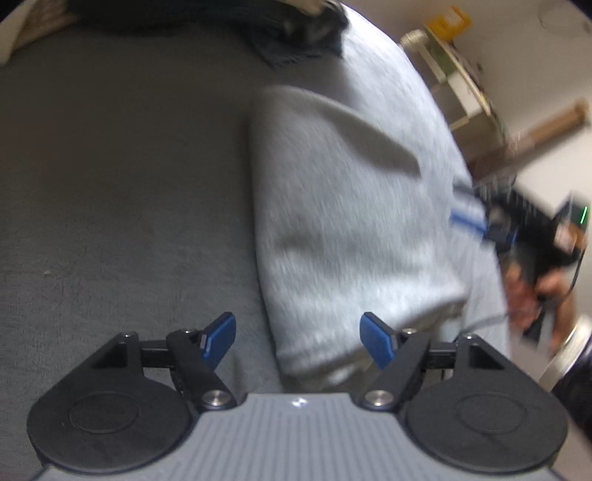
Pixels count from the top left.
Query: What depth does the camera see point (408,360) at?
Result: The camera is 0.080 metres from point (408,360).
Query: What's the range from the camera to point (214,302)?
Result: 0.170 metres, roughly.
Query: Which is the far one, point (370,229) or point (135,304)?
Result: Point (370,229), by depth.
Query: Point (494,105): more than 2.1 metres from the lens or not? (Y/N)
Result: N
Query: Estimate the distance from the camera to point (239,191).
Result: The camera is 0.201 metres from point (239,191).
